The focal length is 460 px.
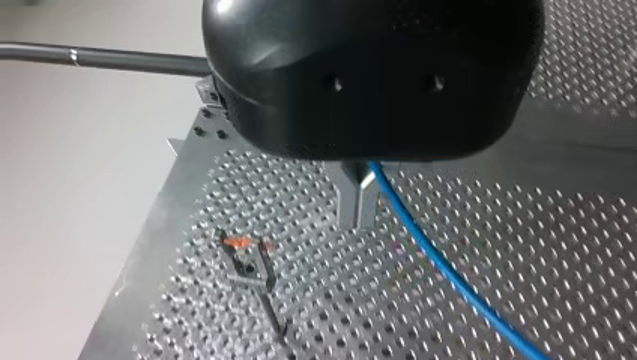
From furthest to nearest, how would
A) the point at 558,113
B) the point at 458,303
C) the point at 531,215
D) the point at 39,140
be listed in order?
the point at 39,140 → the point at 558,113 → the point at 531,215 → the point at 458,303

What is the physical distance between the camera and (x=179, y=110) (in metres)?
1.587

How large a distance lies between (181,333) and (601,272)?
0.390 m

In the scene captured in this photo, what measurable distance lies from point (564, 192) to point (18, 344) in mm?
1321

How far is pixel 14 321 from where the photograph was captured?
121.8cm

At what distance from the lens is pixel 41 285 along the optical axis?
127.2 cm

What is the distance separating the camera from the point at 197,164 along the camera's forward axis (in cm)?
53.2

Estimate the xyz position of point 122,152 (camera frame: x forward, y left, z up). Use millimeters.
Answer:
(1507, 662, 138)

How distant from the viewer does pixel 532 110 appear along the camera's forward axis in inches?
21.13

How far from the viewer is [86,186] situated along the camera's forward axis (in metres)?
1.444

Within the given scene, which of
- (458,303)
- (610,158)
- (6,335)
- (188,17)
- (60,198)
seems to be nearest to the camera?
(458,303)

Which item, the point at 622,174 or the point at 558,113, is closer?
the point at 622,174

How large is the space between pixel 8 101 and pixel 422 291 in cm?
184.1

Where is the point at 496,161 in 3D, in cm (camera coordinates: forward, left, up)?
(50.0, -18.9, 3.6)

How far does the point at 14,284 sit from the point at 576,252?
140.3cm

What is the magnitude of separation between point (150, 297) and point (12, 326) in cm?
104.0

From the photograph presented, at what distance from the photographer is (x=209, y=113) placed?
0.576 metres

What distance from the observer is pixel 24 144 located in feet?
5.126

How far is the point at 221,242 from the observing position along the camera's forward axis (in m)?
0.284

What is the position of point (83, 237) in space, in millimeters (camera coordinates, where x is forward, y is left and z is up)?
(1346, 705, -128)

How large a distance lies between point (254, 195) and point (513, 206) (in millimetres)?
271

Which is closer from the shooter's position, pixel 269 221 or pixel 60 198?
pixel 269 221

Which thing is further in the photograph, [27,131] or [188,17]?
[188,17]
